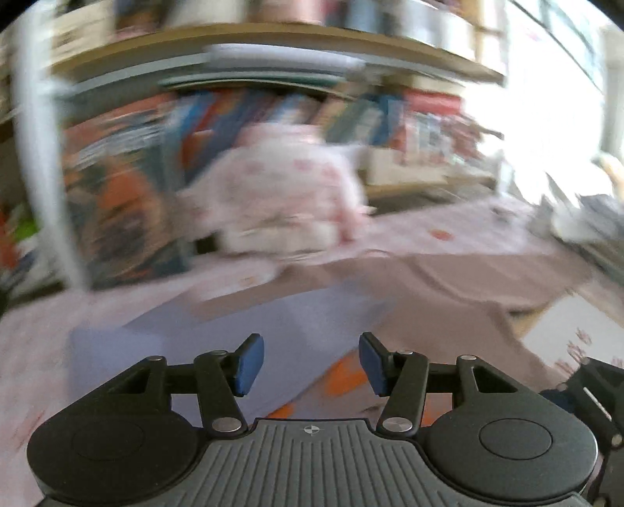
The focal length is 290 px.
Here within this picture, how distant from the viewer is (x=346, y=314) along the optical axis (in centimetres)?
26.6

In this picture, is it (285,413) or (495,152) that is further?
(495,152)

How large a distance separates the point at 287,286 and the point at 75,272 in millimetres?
315

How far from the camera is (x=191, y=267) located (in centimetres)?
34.9

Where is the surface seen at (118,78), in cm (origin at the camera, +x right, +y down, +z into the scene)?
(-32.1, -31.5, 32.2)

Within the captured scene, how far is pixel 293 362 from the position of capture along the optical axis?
21.7cm

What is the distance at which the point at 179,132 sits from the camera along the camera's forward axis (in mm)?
379

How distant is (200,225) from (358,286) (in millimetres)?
218

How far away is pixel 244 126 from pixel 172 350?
35.7 centimetres

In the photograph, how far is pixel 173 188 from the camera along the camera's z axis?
310 mm

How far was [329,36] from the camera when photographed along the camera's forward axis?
1.120 feet

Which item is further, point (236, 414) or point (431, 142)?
point (431, 142)

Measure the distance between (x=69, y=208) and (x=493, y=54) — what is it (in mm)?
939

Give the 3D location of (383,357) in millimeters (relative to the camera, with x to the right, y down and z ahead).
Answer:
(26, 32, 101)

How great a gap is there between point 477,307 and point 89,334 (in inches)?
14.69

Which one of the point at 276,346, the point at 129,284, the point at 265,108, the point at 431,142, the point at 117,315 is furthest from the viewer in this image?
the point at 431,142

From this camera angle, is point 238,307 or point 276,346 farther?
point 238,307

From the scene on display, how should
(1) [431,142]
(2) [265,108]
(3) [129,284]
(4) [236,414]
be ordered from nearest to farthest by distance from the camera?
(4) [236,414]
(3) [129,284]
(2) [265,108]
(1) [431,142]

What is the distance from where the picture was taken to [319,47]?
1.311ft

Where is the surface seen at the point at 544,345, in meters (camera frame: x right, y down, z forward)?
(0.231, 0.076, 0.216)

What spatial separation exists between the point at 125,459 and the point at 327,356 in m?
0.193

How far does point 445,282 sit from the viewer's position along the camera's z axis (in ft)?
1.045

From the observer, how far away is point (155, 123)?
0.921ft
